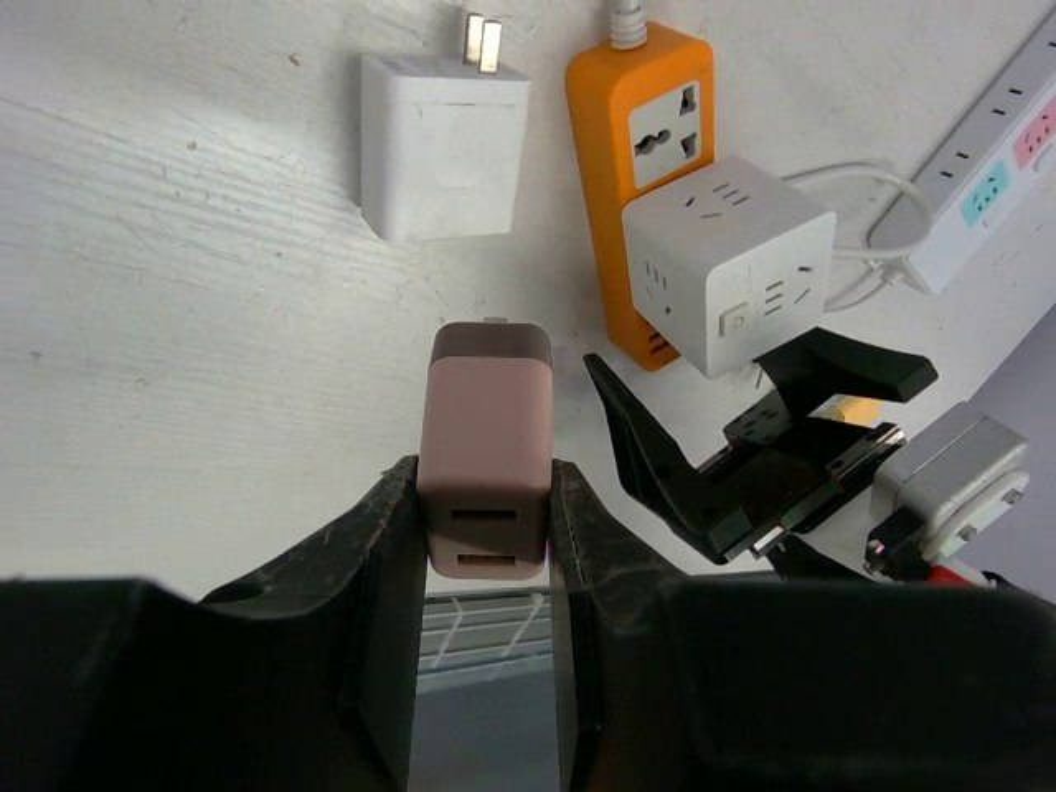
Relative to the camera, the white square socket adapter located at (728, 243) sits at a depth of 9 in.
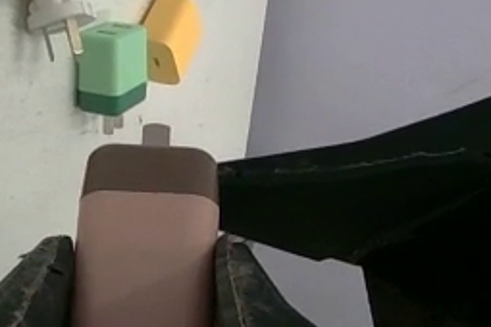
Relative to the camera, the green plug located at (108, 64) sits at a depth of 16 in.
